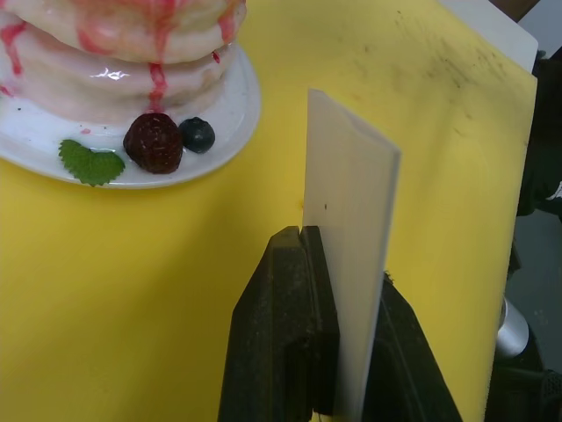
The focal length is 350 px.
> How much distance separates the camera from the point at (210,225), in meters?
Approximately 0.13 m.
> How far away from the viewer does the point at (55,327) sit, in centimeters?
I'd say 10 cm.
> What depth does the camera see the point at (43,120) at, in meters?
Depth: 0.11 m.
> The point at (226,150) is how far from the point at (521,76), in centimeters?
It's about 37 cm.
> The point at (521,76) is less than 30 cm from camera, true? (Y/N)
N
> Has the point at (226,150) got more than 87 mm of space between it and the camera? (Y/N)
Y
